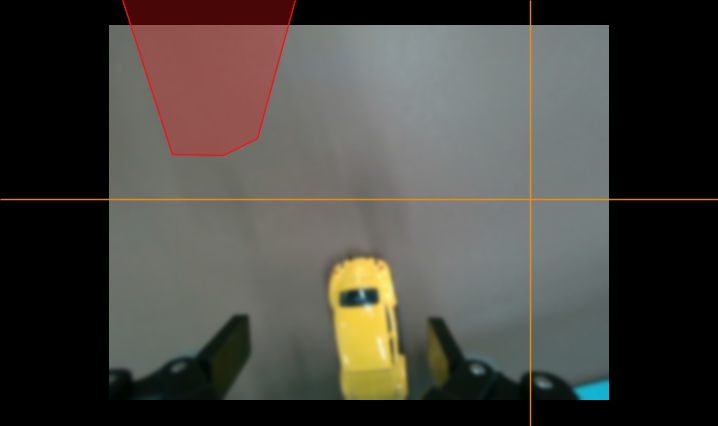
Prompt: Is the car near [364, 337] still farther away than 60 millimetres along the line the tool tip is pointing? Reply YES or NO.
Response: NO

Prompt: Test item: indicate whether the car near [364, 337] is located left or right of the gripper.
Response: right

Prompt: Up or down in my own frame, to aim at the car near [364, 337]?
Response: down

